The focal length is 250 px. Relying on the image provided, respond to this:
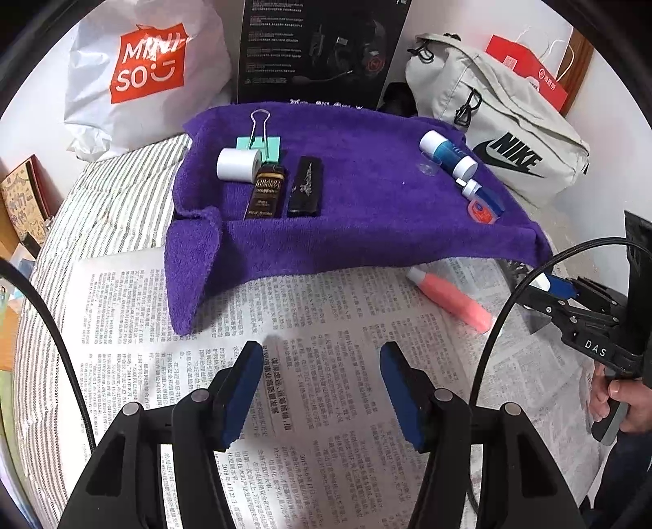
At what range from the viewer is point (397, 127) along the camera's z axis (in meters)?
0.273

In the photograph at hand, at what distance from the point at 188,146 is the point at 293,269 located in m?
0.218

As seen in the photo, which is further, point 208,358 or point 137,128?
point 137,128

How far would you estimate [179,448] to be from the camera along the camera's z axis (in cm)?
4.9

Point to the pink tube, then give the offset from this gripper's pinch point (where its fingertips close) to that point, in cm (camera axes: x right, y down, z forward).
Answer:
(448, 299), offset (8.7, -2.4, 2.7)

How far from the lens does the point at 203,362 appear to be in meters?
0.121

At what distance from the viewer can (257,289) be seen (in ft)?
0.494

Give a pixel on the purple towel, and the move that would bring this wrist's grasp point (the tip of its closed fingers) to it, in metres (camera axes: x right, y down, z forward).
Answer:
(366, 212), offset (0.036, -0.093, 0.065)

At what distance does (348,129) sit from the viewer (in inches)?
10.47

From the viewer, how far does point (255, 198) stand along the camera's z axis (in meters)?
0.171

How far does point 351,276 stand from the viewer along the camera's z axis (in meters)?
0.167

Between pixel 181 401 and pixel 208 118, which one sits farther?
pixel 208 118

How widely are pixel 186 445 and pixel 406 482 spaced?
11.5cm

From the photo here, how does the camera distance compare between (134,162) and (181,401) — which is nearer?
(181,401)

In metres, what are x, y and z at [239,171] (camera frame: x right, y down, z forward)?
(-0.066, -0.089, 0.176)

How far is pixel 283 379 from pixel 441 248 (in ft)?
0.462

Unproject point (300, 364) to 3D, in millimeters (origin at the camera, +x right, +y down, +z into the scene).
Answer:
(-12, 44, 132)

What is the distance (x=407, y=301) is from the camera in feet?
0.538

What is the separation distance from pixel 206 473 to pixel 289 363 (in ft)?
0.289
